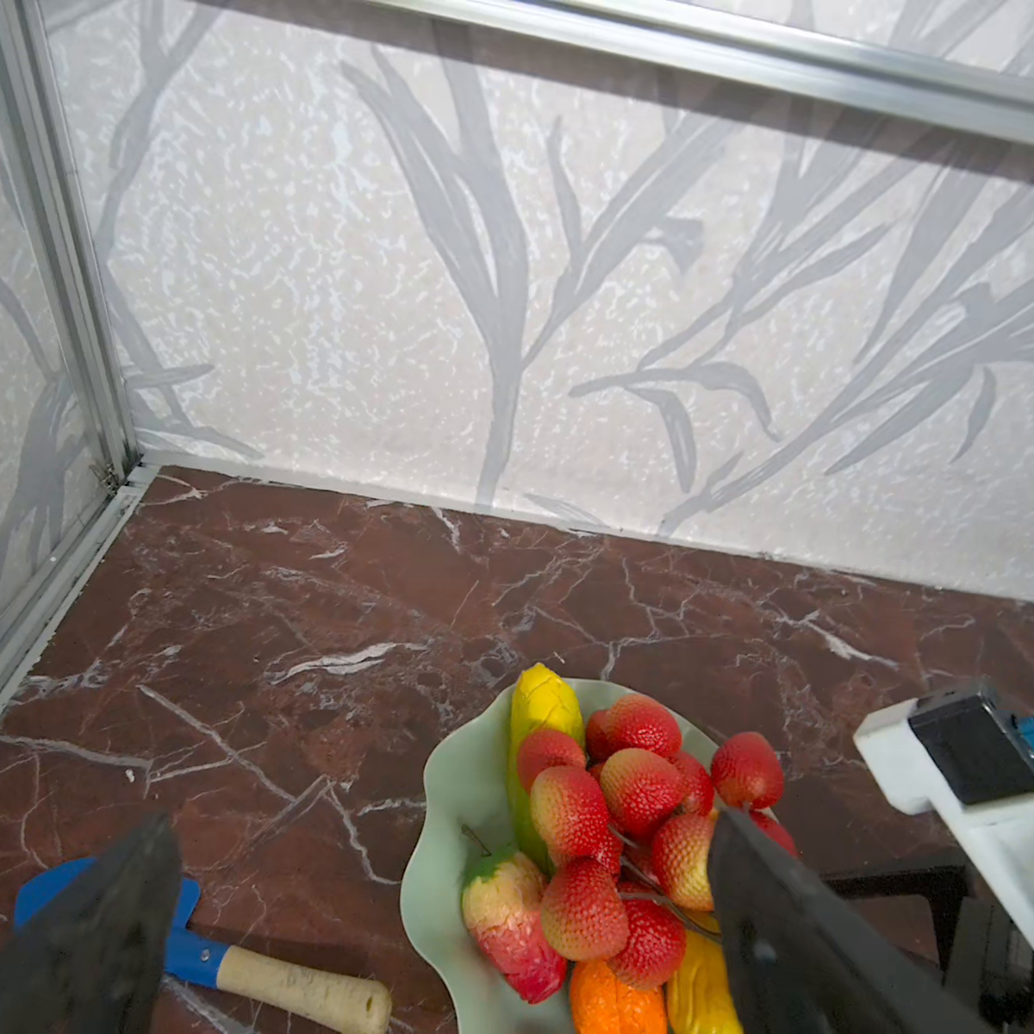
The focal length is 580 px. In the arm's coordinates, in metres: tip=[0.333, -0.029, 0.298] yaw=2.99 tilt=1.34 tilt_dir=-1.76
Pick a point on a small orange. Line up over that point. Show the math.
Small orange: pixel (620, 999)
Where the gripper would land: below the image
Error right in the image ≈ 0.131 m
Error up in the image ≈ 0.035 m
Image right, in the arm's axes = (cos(yaw), sin(yaw)) = (cos(2.99), sin(2.99)) = (-0.989, 0.151)
Image up, in the arm's axes = (-sin(yaw), cos(yaw)) = (-0.151, -0.989)
Move = error right × image right + error up × image up = 0.131 × (-0.989, 0.151) + 0.035 × (-0.151, -0.989) = (-0.135, -0.015) m
Target = tip + move = (0.333, -0.029) + (-0.135, -0.015) = (0.198, -0.044) m
Distance to move = √((-0.135)² + (-0.015)²) = 0.136 m
Lined up before moving (within 0.02 m)? 0.136 ≥ 0.02, so no
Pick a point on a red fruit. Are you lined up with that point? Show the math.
Red fruit: pixel (747, 773)
Where the gripper would land: below the image
Error right in the image ≈ 0.191 m
Error up in the image ≈ 0.110 m
Image right, in the arm's axes = (cos(yaw), sin(yaw)) = (cos(2.99), sin(2.99)) = (-0.989, 0.151)
Image up, in the arm's axes = (-sin(yaw), cos(yaw)) = (-0.151, -0.989)
Move = error right × image right + error up × image up = 0.191 × (-0.989, 0.151) + 0.110 × (-0.151, -0.989) = (-0.206, -0.080) m
Target = tip + move = (0.333, -0.029) + (-0.206, -0.080) = (0.127, -0.109) m
Distance to move = √((-0.206)² + (-0.080)²) = 0.221 m
Lined up (within 0.02 m)? 0.221 ≥ 0.02, so no
